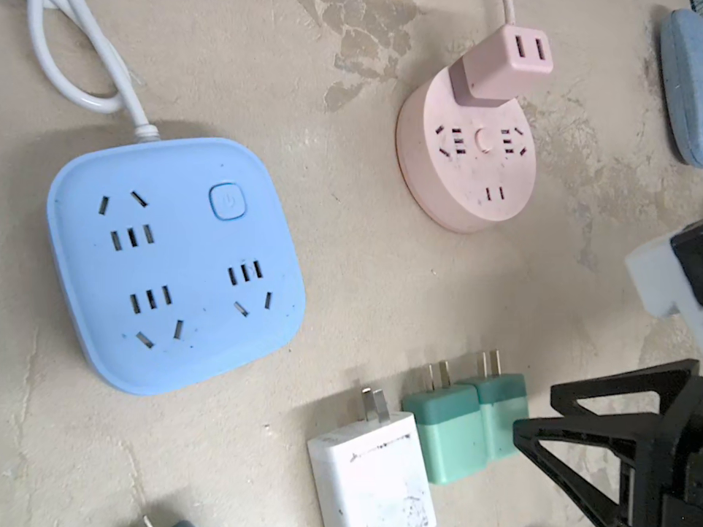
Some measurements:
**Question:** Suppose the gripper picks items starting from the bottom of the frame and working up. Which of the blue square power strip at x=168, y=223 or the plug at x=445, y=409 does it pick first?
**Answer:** the plug

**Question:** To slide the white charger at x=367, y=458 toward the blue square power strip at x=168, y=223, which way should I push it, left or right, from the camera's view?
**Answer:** left

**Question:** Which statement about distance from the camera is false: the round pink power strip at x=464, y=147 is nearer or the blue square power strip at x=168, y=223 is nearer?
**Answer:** the round pink power strip is nearer

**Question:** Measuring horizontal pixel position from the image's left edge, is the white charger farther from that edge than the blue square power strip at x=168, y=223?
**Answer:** yes

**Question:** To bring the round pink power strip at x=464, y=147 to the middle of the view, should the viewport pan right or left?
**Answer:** right

